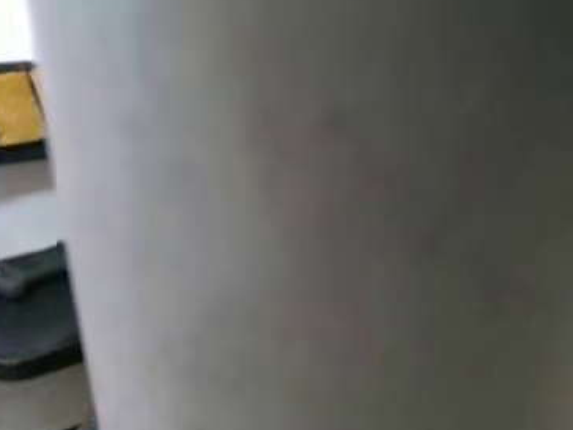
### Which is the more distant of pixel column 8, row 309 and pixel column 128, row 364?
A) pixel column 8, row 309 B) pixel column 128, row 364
A)

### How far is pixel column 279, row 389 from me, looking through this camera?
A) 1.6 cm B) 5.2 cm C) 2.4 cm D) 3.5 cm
B)

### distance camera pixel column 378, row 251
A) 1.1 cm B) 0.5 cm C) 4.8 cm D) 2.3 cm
C)

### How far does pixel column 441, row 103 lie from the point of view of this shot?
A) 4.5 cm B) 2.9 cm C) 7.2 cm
A)

